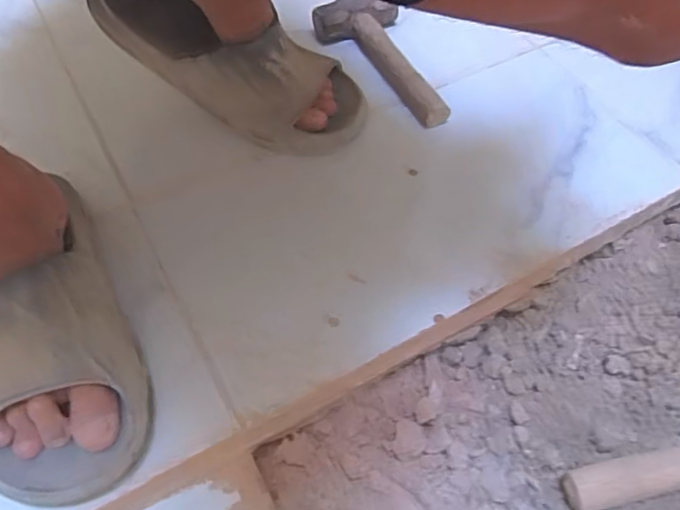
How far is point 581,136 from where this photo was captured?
1.952 ft

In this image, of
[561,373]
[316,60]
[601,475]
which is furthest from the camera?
[316,60]

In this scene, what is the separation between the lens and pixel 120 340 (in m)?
0.445

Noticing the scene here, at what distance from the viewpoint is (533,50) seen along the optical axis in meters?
0.673

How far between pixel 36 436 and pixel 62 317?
0.279ft

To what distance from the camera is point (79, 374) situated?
1.316 feet

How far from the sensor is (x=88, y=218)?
539 mm

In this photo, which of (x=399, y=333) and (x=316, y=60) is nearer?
(x=399, y=333)

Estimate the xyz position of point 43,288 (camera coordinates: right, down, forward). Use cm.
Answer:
(-21.3, 2.5, 42.1)

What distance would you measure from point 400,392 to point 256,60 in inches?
13.37

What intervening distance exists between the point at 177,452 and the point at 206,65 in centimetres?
36.2

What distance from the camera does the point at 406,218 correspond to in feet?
1.820

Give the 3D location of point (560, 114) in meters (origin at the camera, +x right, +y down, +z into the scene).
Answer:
(0.247, -0.156, 0.618)

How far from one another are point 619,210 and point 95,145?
530mm

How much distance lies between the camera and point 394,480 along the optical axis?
0.466 m

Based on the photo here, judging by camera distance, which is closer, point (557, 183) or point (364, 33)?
point (557, 183)

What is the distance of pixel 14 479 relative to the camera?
38.7 centimetres

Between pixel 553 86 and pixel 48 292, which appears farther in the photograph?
pixel 553 86

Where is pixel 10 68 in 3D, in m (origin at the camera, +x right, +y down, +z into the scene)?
(-0.404, -0.229, 0.732)

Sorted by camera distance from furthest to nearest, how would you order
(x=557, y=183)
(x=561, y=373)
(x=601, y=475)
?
(x=557, y=183) > (x=561, y=373) > (x=601, y=475)

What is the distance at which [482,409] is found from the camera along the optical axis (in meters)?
0.481

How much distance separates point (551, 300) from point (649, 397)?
0.122 metres

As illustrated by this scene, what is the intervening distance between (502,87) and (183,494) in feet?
1.748
